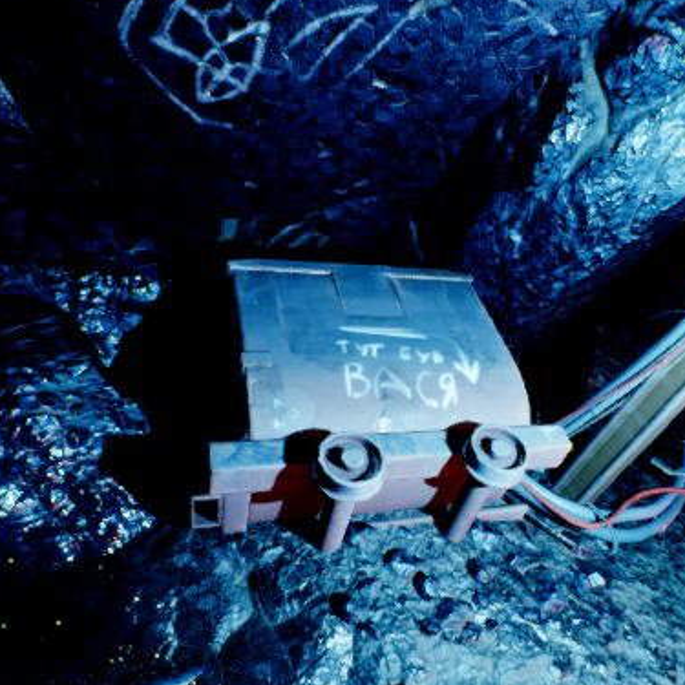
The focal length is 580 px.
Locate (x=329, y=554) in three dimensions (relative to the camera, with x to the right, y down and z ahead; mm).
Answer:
(-50, 952, 2550)

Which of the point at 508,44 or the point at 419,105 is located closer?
the point at 508,44

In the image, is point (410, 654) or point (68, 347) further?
point (68, 347)

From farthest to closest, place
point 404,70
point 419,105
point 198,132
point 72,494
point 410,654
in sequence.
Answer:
point 198,132 > point 419,105 > point 404,70 > point 72,494 > point 410,654

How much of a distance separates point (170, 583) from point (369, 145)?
7.46 ft

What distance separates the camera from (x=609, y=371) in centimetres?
461

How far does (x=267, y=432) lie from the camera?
2376 millimetres

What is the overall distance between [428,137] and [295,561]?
2.16 metres

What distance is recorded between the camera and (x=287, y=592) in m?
2.37

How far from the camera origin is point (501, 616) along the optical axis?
2475 millimetres

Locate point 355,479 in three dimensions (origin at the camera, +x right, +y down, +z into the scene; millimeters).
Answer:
(56, 526, 2182)

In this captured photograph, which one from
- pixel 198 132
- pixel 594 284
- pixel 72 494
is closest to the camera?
pixel 72 494

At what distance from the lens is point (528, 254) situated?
10.1 ft

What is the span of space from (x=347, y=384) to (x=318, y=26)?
4.71 ft

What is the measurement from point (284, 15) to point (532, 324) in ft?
6.68

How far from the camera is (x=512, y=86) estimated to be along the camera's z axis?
2.73 meters

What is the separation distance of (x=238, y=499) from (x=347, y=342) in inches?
33.4

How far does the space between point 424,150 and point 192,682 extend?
2645mm

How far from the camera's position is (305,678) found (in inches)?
82.8

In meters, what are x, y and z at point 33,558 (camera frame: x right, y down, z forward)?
(-1.16, 0.83, 2.29)

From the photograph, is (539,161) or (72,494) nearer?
(72,494)

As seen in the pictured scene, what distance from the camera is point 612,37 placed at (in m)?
2.38

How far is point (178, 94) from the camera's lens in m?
2.82
